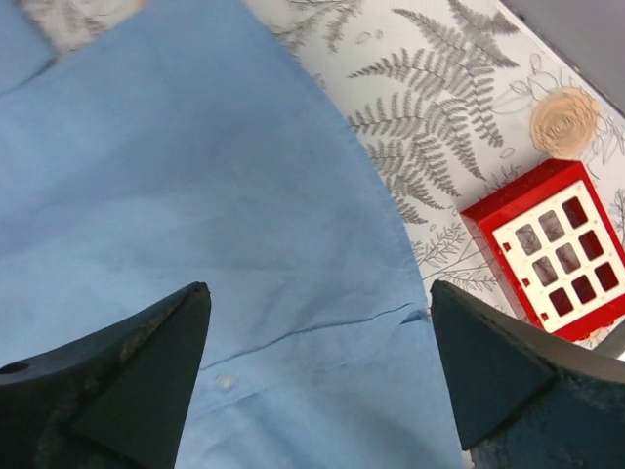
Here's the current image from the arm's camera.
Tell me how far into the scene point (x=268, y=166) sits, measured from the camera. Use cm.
25.8 centimeters.
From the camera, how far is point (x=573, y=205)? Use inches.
9.0 inches.
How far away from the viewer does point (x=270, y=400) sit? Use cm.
29.0 centimeters.
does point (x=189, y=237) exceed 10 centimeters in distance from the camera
Yes.
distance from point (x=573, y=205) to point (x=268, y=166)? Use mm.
175 millimeters.
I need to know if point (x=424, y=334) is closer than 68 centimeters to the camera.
Yes.
